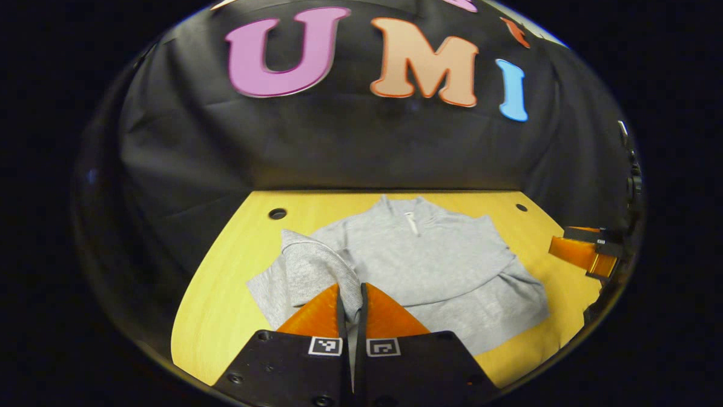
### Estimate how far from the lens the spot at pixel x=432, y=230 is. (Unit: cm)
42.8cm.

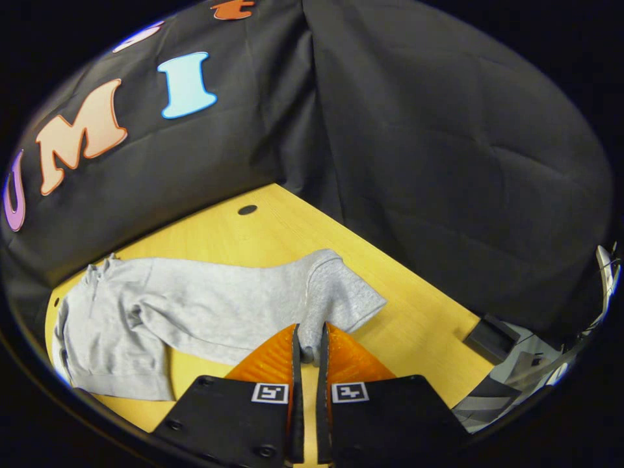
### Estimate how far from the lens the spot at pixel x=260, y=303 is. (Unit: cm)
27.2cm.

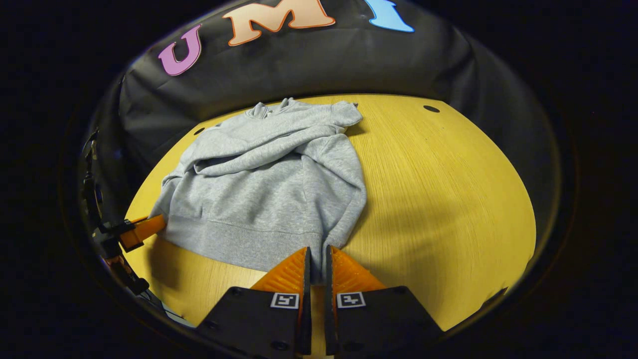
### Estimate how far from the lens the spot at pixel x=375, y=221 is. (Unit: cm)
16.1cm.

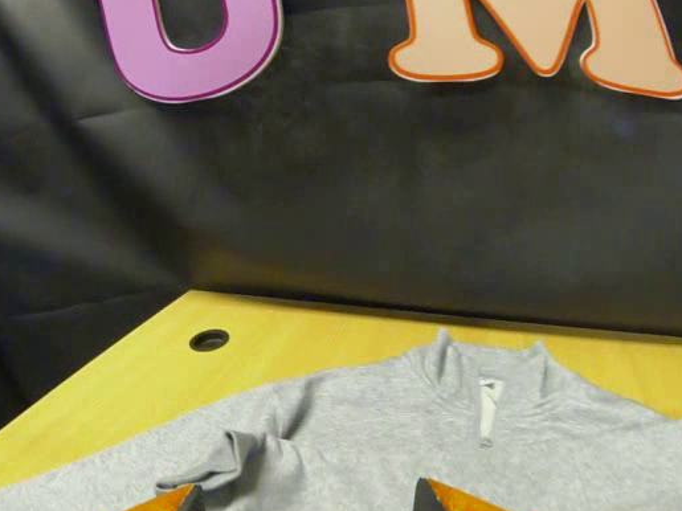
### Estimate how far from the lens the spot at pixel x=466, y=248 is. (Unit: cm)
47.4cm.

